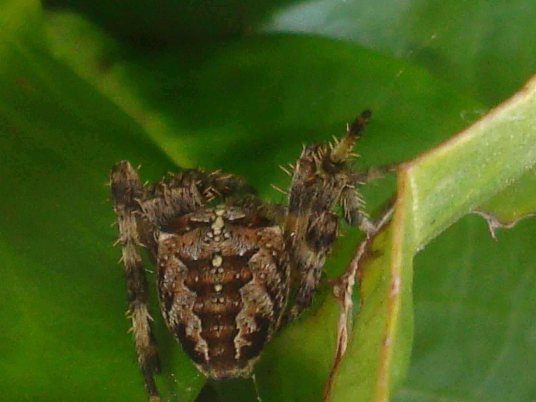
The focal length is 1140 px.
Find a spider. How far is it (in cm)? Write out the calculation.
Pixel: (231, 252)
Endpoints: (132, 325), (369, 117)
Span in pixels = sqrt((369 - 132)^2 + (325 - 117)^2) = 315 px
Real span ≈ 2.2 cm
Depth = focal length * real span / span in pixels = 1140 * 2.2 / 315 = 8.0 cm
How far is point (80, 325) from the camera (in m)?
0.070
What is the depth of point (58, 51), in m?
0.076
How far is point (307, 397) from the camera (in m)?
0.068
